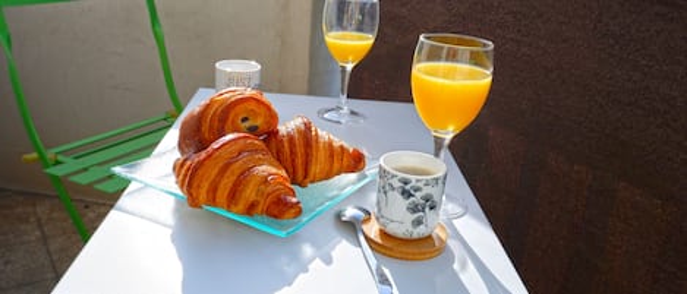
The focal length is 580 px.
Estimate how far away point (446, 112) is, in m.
0.710
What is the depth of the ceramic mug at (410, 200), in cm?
60.5
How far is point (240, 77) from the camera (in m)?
0.948
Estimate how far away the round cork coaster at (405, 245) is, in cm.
61.7
